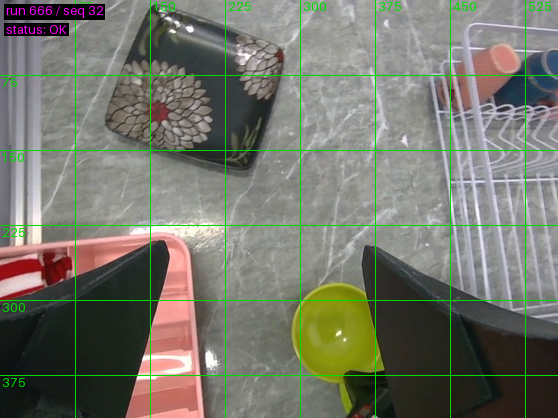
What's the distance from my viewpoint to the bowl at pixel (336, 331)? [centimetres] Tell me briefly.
Approximately 43.2 cm.

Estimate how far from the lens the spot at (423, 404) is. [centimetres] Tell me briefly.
The depth is 8.8 cm.

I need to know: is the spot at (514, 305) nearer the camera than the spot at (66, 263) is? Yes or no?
no

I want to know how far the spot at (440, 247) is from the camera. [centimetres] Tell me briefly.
The depth is 50.7 cm.

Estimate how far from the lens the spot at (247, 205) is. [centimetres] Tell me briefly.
About 46.0 cm.

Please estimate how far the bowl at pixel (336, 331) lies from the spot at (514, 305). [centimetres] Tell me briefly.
About 30.1 cm, straight-line.

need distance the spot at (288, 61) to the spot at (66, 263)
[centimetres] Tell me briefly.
Roughly 39.6 cm.

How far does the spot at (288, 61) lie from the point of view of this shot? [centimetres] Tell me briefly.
Around 50.4 cm.

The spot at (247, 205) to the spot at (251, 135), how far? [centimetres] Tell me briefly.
Roughly 9.4 cm in a straight line.

